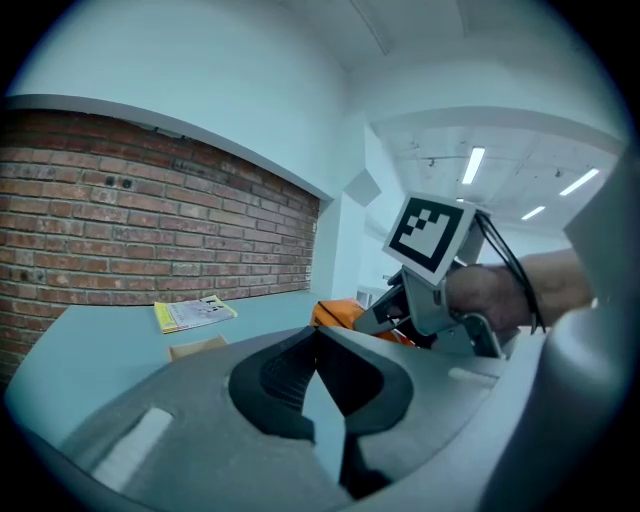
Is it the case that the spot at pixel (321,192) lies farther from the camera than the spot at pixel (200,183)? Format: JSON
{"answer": true}
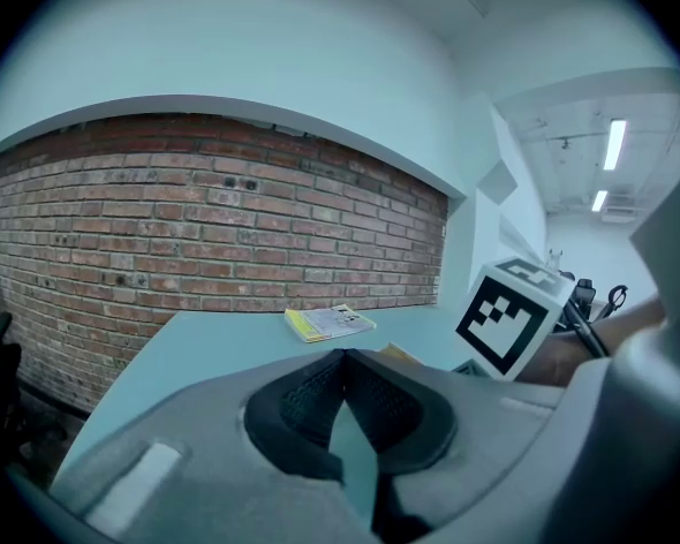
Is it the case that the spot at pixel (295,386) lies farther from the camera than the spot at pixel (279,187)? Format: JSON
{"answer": false}
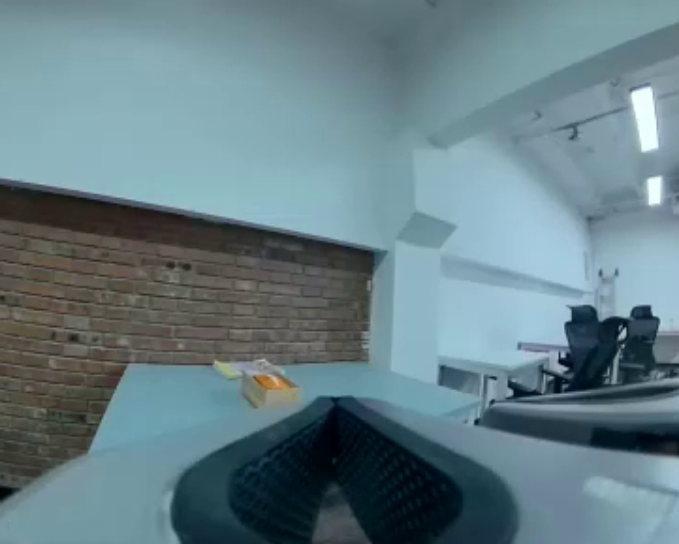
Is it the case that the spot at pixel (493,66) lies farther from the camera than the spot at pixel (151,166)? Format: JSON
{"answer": true}
